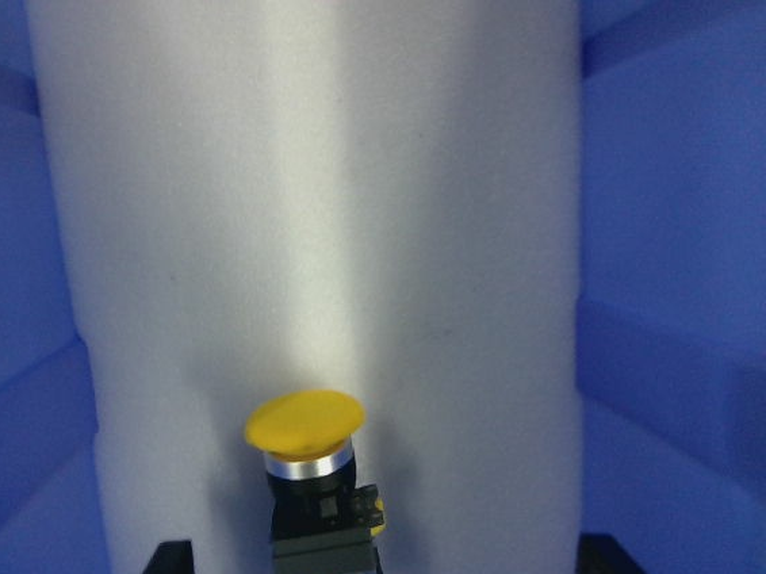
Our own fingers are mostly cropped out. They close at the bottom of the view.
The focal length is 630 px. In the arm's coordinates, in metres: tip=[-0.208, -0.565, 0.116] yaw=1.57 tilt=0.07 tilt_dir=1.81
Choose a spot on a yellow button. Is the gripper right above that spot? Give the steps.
Yellow button: at (303, 425)
Spot straight below the gripper: (362, 489)
Gap right in the image ≈ -0.019 m
Gap up in the image ≈ 0.022 m
Image right, in the arm's axes = (cos(yaw), sin(yaw)) = (cos(1.57), sin(1.57)) = (0.001, 1.000)
Image up, in the arm's axes = (-sin(yaw), cos(yaw)) = (-1.000, 0.001)
Move = gap right · image right + gap up · image up = -0.019 · (0.001, 1.000) + 0.022 · (-1.000, 0.001) = (-0.022, -0.019) m
Goal = tip + move = (-0.208, -0.565) + (-0.022, -0.019) = (-0.230, -0.584) m
Length of the move = √((-0.022)² + (-0.019)²) = 0.029 m
Lined up (within 0.02 m)? 0.029 ≥ 0.02, so no
